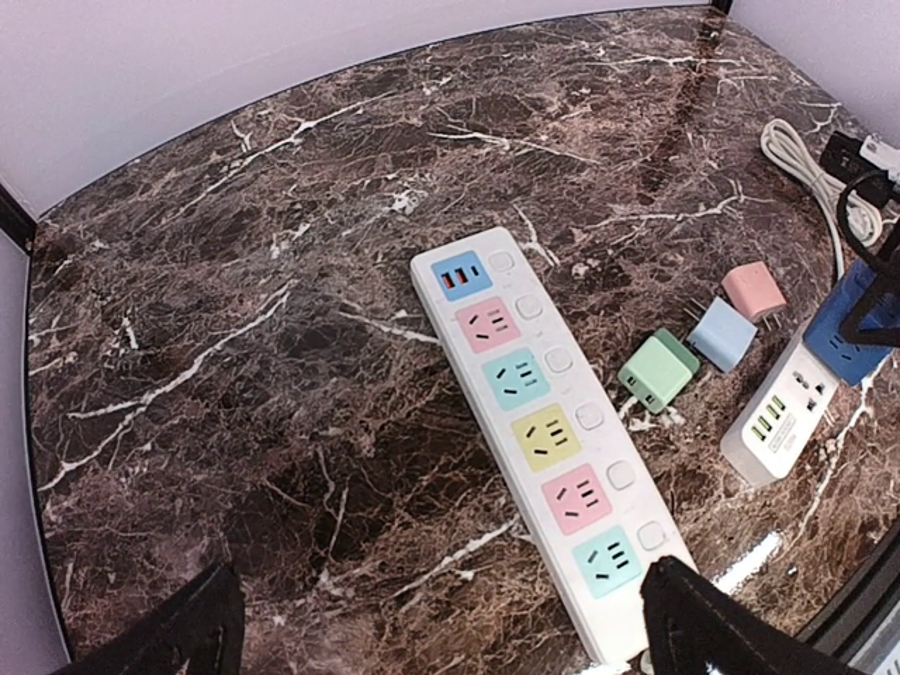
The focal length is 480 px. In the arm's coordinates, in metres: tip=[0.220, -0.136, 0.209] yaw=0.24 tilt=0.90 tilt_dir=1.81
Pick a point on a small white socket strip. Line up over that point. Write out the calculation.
Small white socket strip: pixel (598, 519)
Spot straight below the gripper: (451, 580)
Gap right in the image ≈ 0.086 m
Gap up in the image ≈ 0.031 m
Image right, in the arm's axes = (cos(yaw), sin(yaw)) = (cos(0.24), sin(0.24)) = (0.971, 0.238)
Image up, in the arm's axes = (-sin(yaw), cos(yaw)) = (-0.238, 0.971)
Move = gap right × image right + gap up × image up = 0.086 × (0.971, 0.238) + 0.031 × (-0.238, 0.971) = (0.076, 0.051) m
Target = tip + move = (0.220, -0.136) + (0.076, 0.051) = (0.296, -0.085) m
Distance to move = √(0.076² + 0.051²) = 0.092 m
Lined up before the move (within 0.02 m)? 0.092 ≥ 0.02, so no
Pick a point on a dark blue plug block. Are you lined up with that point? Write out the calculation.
Dark blue plug block: pixel (851, 362)
Spot straight below the gripper: (451, 580)
Gap right in the image ≈ 0.293 m
Gap up in the image ≈ 0.107 m
Image right, in the arm's axes = (cos(yaw), sin(yaw)) = (cos(0.24), sin(0.24)) = (0.971, 0.238)
Image up, in the arm's axes = (-sin(yaw), cos(yaw)) = (-0.238, 0.971)
Move = gap right × image right + gap up × image up = 0.293 × (0.971, 0.238) + 0.107 × (-0.238, 0.971) = (0.259, 0.174) m
Target = tip + move = (0.220, -0.136) + (0.259, 0.174) = (0.479, 0.038) m
Distance to move = √(0.259² + 0.174²) = 0.312 m
Lined up (within 0.02 m)? 0.312 ≥ 0.02, so no
